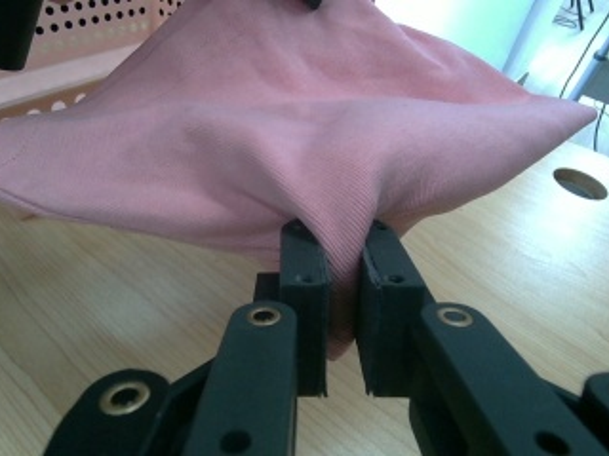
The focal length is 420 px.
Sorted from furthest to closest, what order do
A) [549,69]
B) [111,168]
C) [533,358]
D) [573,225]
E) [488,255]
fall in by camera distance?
[549,69] > [573,225] > [488,255] > [533,358] > [111,168]

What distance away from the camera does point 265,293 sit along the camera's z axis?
3.38 inches

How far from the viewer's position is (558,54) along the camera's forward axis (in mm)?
2693

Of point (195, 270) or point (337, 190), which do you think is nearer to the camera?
point (337, 190)

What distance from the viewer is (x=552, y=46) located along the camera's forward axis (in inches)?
109.96

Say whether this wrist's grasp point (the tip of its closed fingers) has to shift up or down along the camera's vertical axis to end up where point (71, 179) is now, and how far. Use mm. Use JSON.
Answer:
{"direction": "up", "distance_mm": 20}

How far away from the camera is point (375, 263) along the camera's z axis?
0.275ft

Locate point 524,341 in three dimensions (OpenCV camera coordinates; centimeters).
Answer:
(13.5, 7.0, 25.6)

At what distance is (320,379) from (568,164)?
0.45 meters

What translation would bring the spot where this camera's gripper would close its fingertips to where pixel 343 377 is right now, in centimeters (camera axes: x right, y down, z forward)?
(1.4, 7.4, 10.9)

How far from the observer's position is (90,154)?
0.12m

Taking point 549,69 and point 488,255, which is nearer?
point 488,255

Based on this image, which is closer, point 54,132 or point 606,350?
point 54,132

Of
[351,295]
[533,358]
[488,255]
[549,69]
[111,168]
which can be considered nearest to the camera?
[351,295]

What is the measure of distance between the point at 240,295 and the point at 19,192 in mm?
154

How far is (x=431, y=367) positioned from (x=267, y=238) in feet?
0.20

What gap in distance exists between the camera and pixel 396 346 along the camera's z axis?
0.257 feet

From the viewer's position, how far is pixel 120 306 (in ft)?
0.76

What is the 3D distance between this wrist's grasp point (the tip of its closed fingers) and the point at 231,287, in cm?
15.3

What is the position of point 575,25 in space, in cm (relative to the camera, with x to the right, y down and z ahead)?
(206.5, -154.5, 315.8)

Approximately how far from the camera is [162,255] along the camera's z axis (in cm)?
26.3

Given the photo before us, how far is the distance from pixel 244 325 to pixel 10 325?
0.21 meters

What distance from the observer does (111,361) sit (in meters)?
0.21

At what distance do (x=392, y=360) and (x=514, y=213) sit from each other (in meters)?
0.32

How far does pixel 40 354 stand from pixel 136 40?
400 millimetres

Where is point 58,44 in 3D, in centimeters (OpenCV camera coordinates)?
(-25.1, -18.7, 41.4)

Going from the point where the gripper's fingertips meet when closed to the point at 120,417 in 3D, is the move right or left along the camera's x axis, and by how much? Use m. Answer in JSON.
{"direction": "left", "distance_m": 0.031}
